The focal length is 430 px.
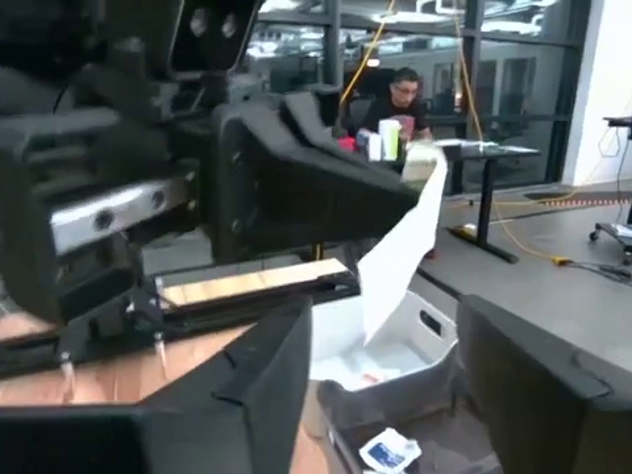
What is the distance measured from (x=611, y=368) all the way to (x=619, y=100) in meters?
5.20

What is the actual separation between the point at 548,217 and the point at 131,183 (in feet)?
14.25

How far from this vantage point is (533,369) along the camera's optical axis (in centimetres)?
6.6

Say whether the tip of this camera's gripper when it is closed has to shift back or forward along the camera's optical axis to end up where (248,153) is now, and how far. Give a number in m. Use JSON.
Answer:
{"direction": "forward", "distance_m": 0.043}

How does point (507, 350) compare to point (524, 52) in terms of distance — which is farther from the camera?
point (524, 52)

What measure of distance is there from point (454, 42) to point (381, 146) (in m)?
2.22

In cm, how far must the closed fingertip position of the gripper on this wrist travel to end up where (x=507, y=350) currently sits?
3.7

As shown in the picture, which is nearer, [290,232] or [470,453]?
[290,232]

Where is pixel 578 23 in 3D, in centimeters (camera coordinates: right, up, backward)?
(272.7, 222.5, -416.6)

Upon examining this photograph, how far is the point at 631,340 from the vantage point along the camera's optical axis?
2.01 metres

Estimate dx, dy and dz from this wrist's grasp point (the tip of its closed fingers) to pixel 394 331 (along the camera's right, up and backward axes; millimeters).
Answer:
(88, -110, -467)

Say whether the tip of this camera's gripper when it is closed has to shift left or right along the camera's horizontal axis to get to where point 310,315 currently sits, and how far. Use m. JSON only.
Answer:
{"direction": "left", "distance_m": 0.021}

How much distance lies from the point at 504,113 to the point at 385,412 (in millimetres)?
4526

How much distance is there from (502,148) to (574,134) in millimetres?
2314

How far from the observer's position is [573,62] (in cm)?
428.9

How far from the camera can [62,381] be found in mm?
535

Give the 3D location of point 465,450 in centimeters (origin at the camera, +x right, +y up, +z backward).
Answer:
(14.8, -21.2, -40.9)

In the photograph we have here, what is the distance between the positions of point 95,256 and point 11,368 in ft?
1.73

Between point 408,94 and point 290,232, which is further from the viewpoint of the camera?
point 408,94

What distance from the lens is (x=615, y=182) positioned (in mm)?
4271

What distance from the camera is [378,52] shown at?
3698mm

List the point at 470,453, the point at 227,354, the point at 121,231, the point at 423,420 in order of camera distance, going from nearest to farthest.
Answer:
the point at 227,354 → the point at 121,231 → the point at 470,453 → the point at 423,420

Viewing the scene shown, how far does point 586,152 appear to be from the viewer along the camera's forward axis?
4318 mm

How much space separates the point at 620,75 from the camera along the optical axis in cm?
399.0

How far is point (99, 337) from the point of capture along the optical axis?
587 mm

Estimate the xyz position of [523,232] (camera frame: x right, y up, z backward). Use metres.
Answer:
(1.785, 0.039, -3.520)

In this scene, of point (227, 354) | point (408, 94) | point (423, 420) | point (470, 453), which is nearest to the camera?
point (227, 354)
